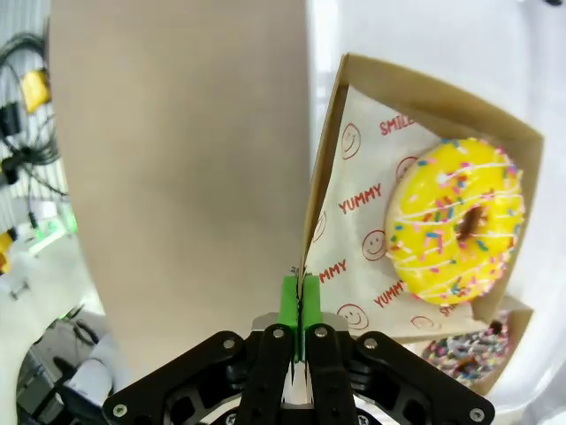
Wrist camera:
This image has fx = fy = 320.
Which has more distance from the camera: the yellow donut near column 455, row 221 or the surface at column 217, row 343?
yellow donut near column 455, row 221
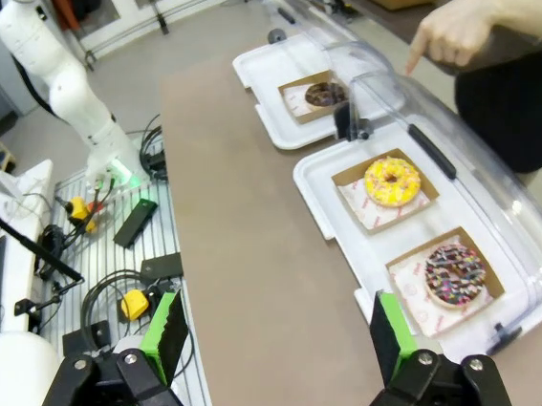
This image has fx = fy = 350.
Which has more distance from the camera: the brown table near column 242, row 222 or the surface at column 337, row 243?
brown table near column 242, row 222
